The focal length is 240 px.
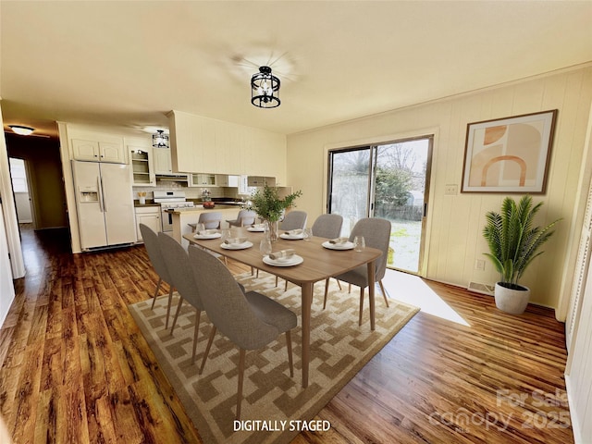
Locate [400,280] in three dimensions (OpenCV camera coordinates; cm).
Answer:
(146, 82, 328)

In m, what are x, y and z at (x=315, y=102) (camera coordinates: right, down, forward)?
(0.26, -1.59, 3.13)

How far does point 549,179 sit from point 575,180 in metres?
0.18

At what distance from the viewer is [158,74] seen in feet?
7.78

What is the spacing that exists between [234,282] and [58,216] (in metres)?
9.46

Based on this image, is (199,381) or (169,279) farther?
(169,279)

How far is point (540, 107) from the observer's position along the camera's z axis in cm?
241

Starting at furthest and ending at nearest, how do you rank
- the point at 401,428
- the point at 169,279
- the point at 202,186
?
the point at 202,186 > the point at 169,279 > the point at 401,428

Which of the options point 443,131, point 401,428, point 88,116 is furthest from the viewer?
point 88,116

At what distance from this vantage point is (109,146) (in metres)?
4.72

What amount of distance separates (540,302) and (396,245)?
166 centimetres

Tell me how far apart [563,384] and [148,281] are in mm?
4110

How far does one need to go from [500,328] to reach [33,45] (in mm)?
4638

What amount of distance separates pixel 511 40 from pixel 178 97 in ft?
11.0

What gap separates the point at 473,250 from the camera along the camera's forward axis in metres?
2.92

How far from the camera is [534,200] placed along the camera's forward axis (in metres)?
2.52

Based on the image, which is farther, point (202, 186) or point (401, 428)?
point (202, 186)

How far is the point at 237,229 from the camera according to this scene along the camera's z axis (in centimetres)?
292

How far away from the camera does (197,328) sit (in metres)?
1.65

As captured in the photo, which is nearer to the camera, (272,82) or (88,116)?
(272,82)

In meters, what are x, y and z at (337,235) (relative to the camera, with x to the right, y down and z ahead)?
(0.50, 0.16, 2.88)

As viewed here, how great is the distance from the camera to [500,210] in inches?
106

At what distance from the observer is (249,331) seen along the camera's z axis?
4.09 ft
